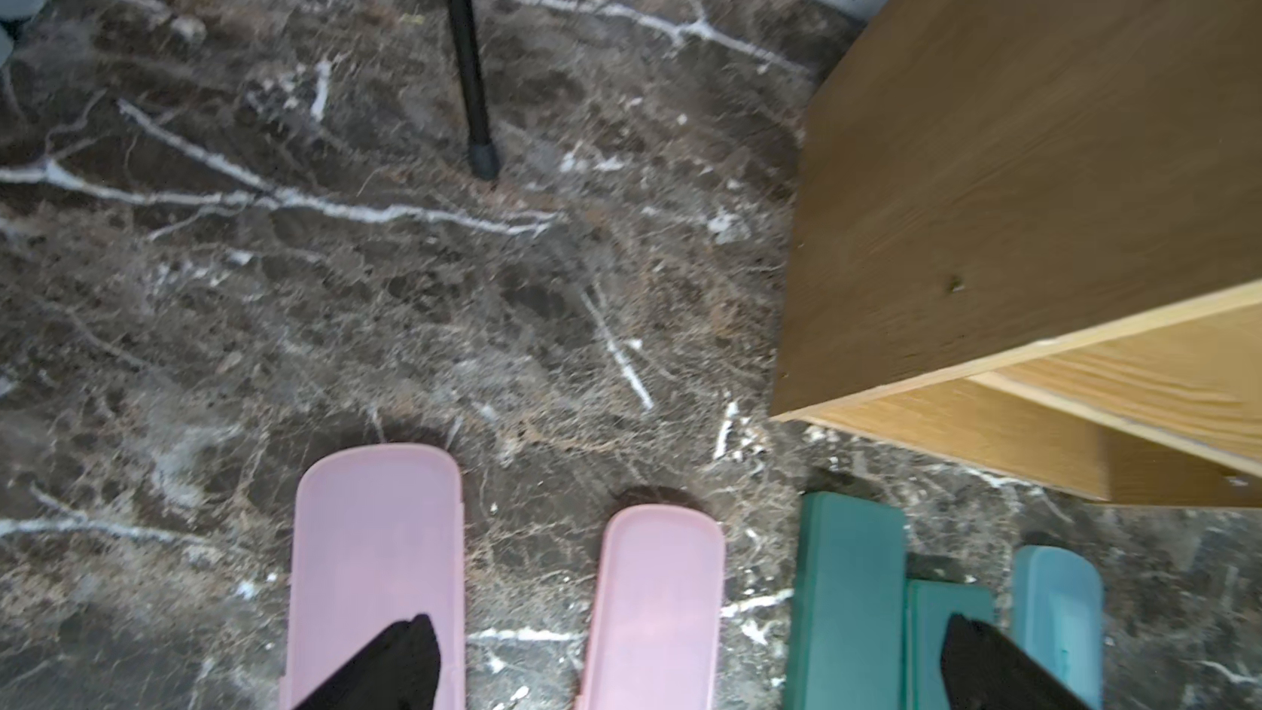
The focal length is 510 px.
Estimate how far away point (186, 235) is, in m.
0.27
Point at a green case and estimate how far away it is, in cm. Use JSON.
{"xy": [844, 651], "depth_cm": 31.1}
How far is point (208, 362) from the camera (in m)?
0.26
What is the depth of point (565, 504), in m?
0.30
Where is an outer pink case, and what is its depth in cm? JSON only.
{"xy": [644, 705], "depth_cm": 27.6}
